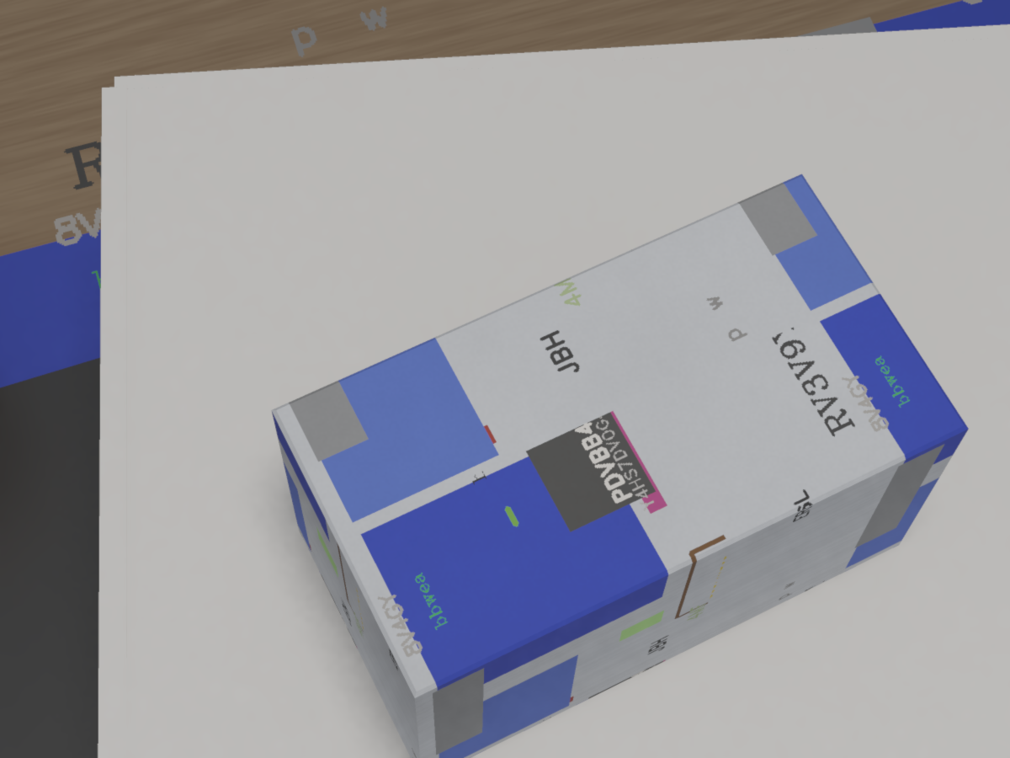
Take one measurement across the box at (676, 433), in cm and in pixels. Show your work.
True span ~ 13.6 cm
Edges: (334, 601), (900, 324)
Span in pixels = sqrt((900 - 334)**2 + (601 - 324)**2) = 630 px
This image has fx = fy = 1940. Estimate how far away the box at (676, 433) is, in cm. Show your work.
Distance from the camera = focal length * true span / span in pixels = 1940 * 13.6 / 630 = 41.9 cm
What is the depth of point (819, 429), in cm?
38.8
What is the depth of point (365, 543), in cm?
37.7
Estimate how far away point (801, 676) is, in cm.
44.0
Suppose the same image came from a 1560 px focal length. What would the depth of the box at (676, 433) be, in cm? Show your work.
Distance from the camera = focal length * true span / span in pixels = 1560 * 13.6 / 630 = 33.7 cm
